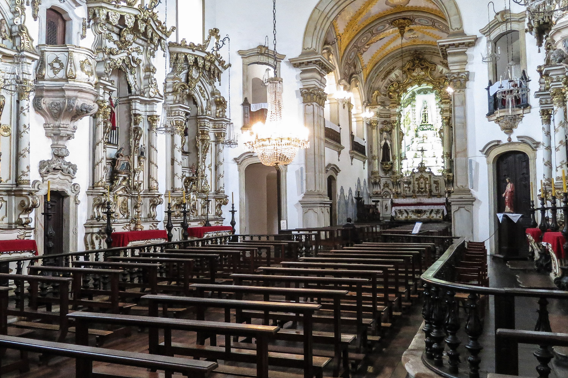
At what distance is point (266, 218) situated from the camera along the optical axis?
19.5m

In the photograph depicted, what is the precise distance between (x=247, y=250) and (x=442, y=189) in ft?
61.4

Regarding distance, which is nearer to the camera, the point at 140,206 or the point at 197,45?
the point at 140,206

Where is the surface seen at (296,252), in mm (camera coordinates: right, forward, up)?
(263, 10191, -1316)

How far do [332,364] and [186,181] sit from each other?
34.8 ft

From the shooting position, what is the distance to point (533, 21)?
720cm

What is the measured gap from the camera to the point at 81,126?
10.1m

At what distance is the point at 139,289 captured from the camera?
711 cm

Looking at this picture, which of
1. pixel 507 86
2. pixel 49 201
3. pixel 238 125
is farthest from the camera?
pixel 238 125

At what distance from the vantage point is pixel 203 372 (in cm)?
211

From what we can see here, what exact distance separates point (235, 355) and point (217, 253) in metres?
4.09

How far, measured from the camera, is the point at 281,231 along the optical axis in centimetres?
1418

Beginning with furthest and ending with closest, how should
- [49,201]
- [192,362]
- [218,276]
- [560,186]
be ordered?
[560,186] > [49,201] > [218,276] > [192,362]

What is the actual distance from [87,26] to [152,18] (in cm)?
207

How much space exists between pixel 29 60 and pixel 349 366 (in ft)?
26.0

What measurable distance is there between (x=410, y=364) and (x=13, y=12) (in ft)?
28.7

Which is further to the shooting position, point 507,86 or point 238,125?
point 238,125

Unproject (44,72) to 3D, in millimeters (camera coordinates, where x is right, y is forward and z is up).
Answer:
(-4553, 9105, 2208)

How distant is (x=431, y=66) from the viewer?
2581 cm

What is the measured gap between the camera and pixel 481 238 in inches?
580

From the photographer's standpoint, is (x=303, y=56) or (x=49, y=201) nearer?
(x=49, y=201)

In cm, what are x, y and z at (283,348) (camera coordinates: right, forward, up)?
(0, 386, -126)

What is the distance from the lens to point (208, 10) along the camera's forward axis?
52.2 feet
